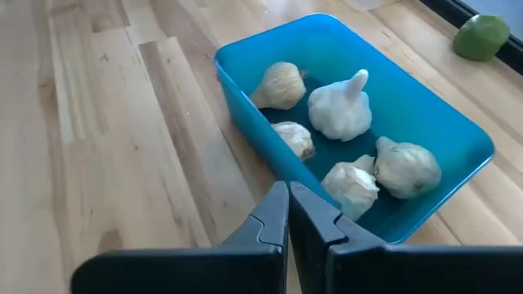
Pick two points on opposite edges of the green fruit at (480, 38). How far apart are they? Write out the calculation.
Actual size ≈ 5.0 cm
Edge pixels: (465, 23), (495, 53)
Size in the image = √((495 − 465)² + (53 − 23)²) = 42 px
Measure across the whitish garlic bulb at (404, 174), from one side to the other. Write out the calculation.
Actual size ≈ 4.2 cm
Edge pixels: (399, 198), (412, 144)
Size in the image = √((412 − 399)² + (198 − 144)²) = 56 px
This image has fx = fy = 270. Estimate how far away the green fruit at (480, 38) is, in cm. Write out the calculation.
Distance = focal length × actual size / size in the image = 270 × 5.0 / 42 = 32.1 cm
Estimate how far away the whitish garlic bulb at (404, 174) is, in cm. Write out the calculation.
Distance = focal length × actual size / size in the image = 270 × 4.2 / 56 = 20.2 cm
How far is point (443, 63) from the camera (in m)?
0.32
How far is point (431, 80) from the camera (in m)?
0.30
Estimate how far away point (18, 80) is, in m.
0.26
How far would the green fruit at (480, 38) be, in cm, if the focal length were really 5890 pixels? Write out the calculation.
Distance = focal length × actual size / size in the image = 5890 × 5.0 / 42 = 701.2 cm
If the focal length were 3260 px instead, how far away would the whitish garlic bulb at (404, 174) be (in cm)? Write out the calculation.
Distance = focal length × actual size / size in the image = 3260 × 4.2 / 56 = 244.5 cm
